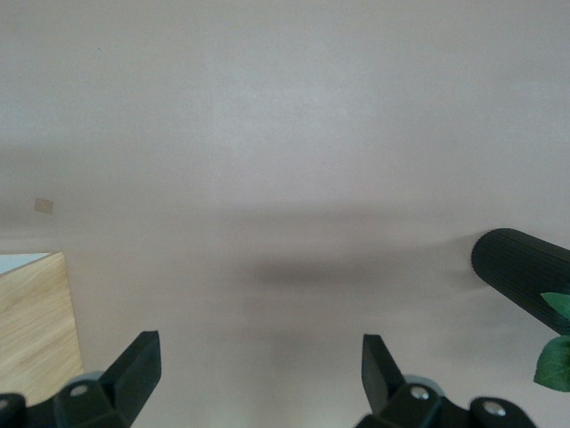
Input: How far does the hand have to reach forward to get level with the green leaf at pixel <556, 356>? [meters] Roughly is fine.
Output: 0.16
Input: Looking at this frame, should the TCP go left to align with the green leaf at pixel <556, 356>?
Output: No
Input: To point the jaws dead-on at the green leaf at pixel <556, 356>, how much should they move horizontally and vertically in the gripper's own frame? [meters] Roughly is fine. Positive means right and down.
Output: [0.28, 0.10]
